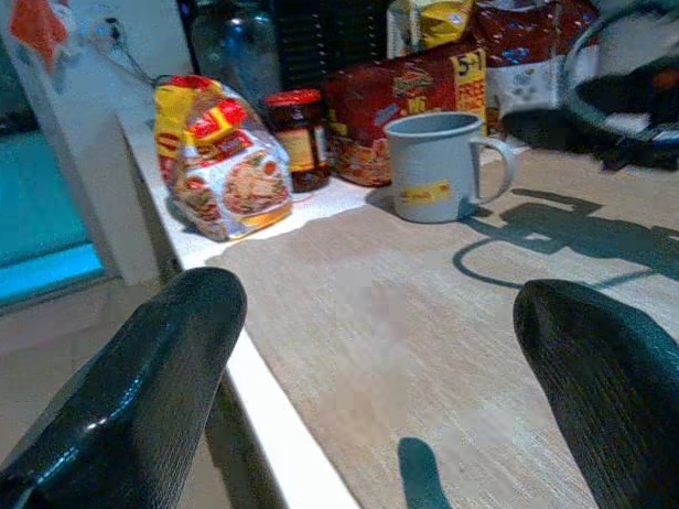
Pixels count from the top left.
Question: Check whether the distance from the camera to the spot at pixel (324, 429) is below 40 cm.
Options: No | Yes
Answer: Yes

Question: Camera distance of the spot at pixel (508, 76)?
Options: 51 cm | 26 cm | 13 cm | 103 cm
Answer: 51 cm

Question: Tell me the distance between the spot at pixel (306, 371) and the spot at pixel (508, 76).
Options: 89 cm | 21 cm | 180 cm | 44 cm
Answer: 44 cm

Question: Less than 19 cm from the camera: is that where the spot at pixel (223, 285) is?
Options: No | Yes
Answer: Yes

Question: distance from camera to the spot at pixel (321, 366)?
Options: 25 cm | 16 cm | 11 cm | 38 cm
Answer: 25 cm

